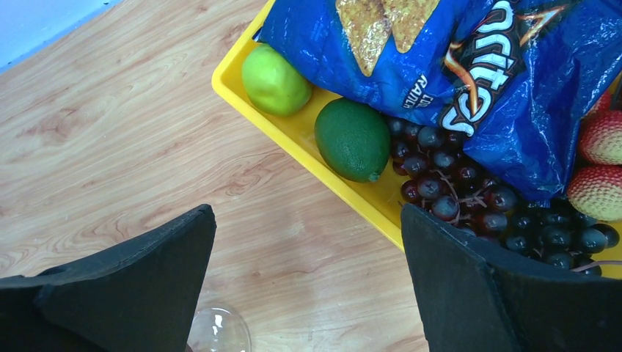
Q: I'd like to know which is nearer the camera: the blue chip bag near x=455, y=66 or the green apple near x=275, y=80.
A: The blue chip bag
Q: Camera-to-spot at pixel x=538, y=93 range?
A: 218 millimetres
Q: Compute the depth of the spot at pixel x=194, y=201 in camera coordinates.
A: 379 millimetres
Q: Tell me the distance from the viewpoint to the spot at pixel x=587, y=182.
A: 209 millimetres
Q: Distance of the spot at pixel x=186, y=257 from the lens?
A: 117 millimetres
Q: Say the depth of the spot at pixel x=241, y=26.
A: 398 millimetres
